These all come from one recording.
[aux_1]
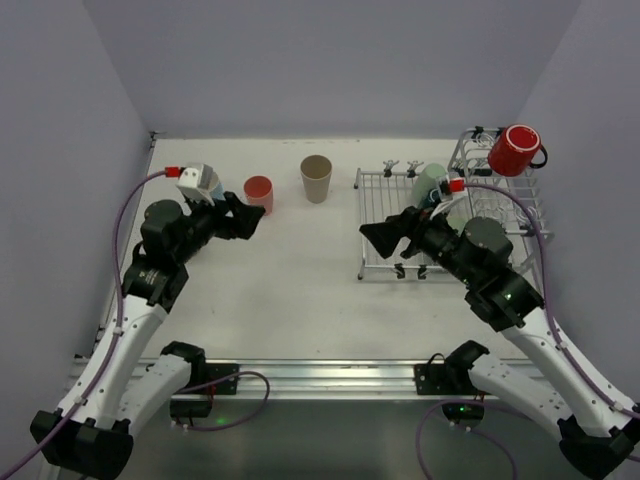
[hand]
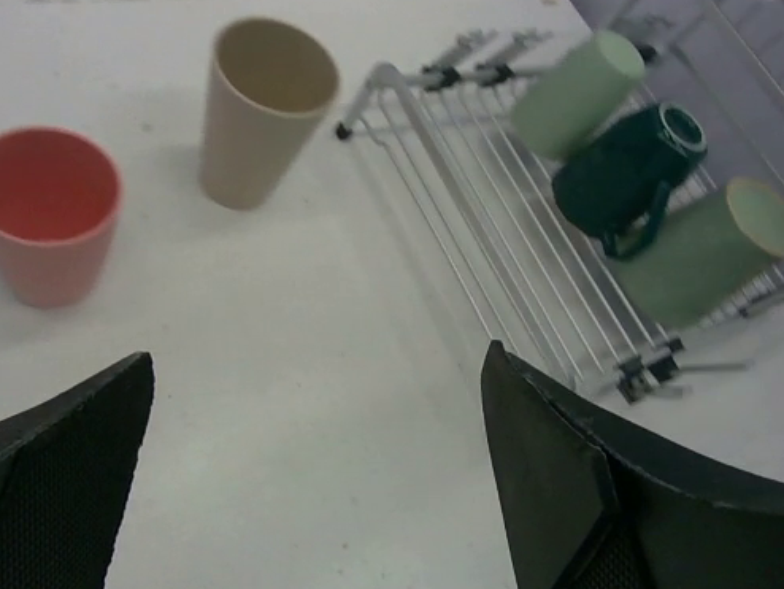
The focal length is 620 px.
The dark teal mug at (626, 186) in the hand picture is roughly 8.0 cm across.
